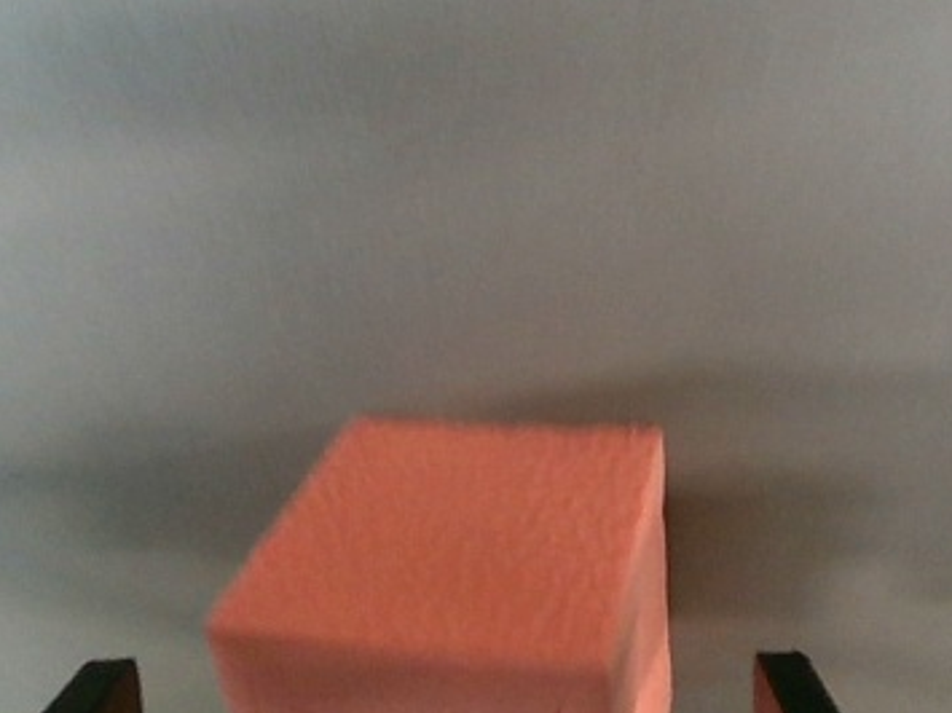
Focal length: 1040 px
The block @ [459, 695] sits 0.023 metres from the gripper's fingertips.
